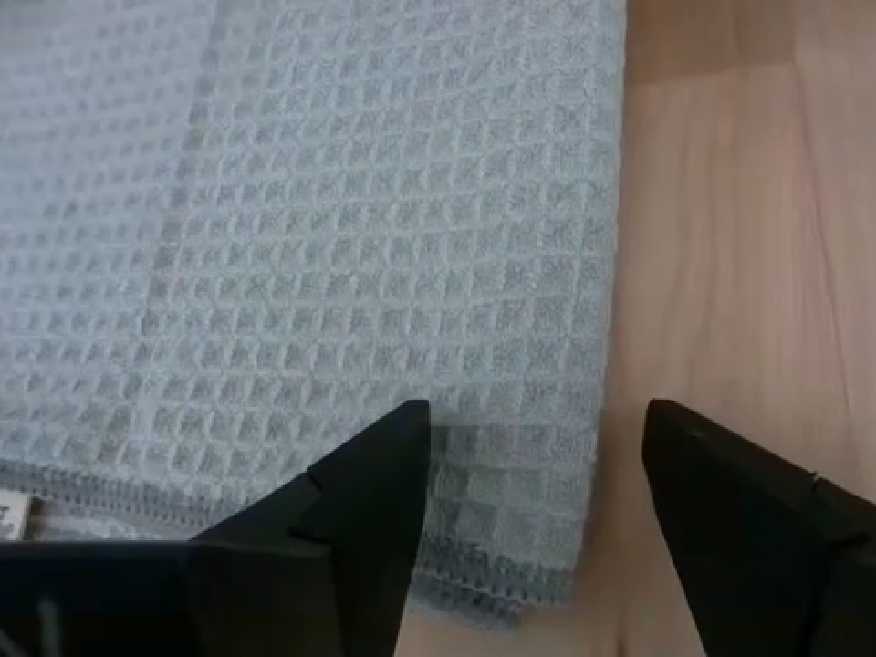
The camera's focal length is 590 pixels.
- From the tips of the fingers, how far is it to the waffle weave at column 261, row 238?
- The separation between the fingertips and the waffle weave at column 261, row 238 measures 76 millimeters.
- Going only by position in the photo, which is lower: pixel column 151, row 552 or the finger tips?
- Pixel column 151, row 552 is lower in the photo.
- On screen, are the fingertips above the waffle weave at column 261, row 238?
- No.
